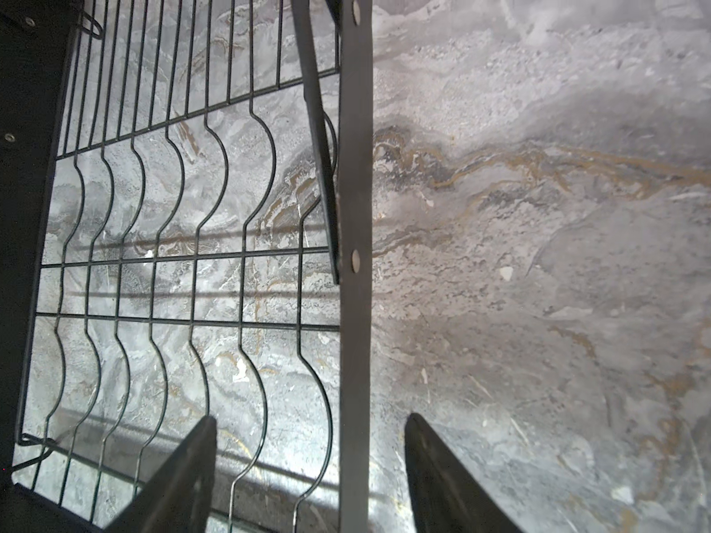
The depth at the point at x=609, y=312 is 5 inches.
From the lens, the point at x=449, y=491 is about 3 inches away.
The point at x=566, y=90 is at a depth of 6 inches.
Seen from the camera, the point at x=260, y=129 lies at a depth of 8 inches.
Along the camera's viewing axis, the point at x=493, y=421 is 6 inches out.
The Euclidean distance from the point at x=493, y=421 to the point at x=250, y=309 measures 5 inches.
The point at x=532, y=48 appears at a camera distance of 6 inches.
